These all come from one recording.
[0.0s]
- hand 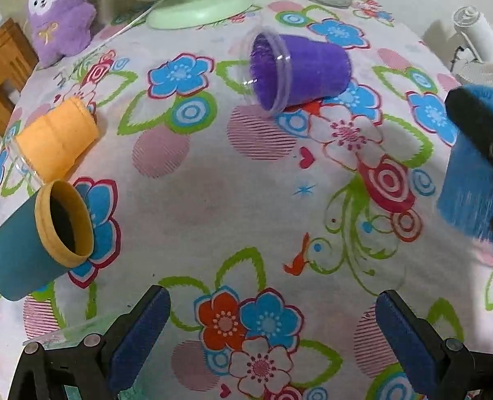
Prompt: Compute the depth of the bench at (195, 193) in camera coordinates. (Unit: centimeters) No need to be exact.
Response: Approximately 19 centimetres.

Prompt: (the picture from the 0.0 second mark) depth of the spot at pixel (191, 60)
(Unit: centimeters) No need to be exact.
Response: Approximately 25 centimetres.

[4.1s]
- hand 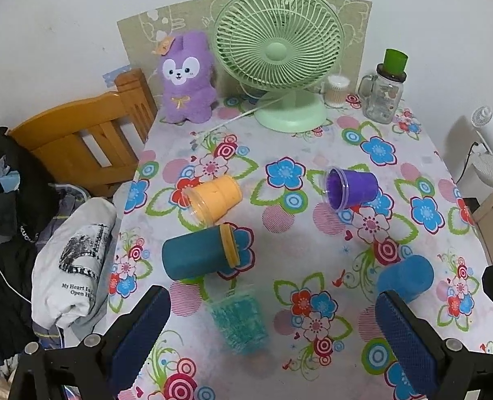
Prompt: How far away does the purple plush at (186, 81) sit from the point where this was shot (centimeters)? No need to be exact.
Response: Approximately 51 centimetres.

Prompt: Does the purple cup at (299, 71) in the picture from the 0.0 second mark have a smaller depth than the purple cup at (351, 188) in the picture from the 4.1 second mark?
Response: Yes.

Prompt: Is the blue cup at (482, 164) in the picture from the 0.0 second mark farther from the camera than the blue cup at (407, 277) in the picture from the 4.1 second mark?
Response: No.

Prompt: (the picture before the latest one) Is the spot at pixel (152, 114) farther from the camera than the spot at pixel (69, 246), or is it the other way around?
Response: The spot at pixel (152, 114).

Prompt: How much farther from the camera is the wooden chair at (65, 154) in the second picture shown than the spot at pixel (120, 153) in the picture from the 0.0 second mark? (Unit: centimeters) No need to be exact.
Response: 51 centimetres.

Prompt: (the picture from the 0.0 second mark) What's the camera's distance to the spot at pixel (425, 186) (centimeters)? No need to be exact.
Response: Approximately 18 centimetres.

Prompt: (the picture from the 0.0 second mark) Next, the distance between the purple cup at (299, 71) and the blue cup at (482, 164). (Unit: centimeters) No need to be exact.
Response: Approximately 13 centimetres.

